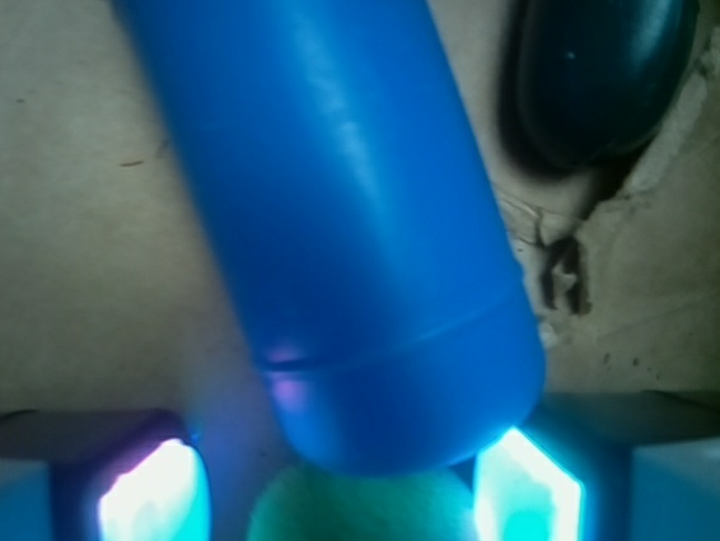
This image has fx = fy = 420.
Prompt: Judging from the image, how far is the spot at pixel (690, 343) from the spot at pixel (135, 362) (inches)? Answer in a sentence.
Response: The spot at pixel (135, 362) lies at a distance from the spot at pixel (690, 343) of about 3.7 in.

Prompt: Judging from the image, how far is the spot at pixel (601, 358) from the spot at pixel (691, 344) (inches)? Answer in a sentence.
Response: The spot at pixel (691, 344) lies at a distance from the spot at pixel (601, 358) of about 0.8 in.

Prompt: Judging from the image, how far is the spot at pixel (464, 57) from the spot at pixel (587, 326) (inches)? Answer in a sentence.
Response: The spot at pixel (587, 326) lies at a distance from the spot at pixel (464, 57) of about 1.8 in.

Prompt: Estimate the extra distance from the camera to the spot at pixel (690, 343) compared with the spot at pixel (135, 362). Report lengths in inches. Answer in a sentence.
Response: Relative to the spot at pixel (135, 362), the spot at pixel (690, 343) is further back by 0.9 in.

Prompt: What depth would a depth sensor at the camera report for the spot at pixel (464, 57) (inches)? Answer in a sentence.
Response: The camera sees the spot at pixel (464, 57) at a depth of 2.5 in.

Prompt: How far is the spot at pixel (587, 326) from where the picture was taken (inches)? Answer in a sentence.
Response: Seen from the camera, the spot at pixel (587, 326) lies at a depth of 2.8 in.

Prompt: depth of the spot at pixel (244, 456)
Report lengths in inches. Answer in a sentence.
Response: The depth at the spot at pixel (244, 456) is 2.3 in.

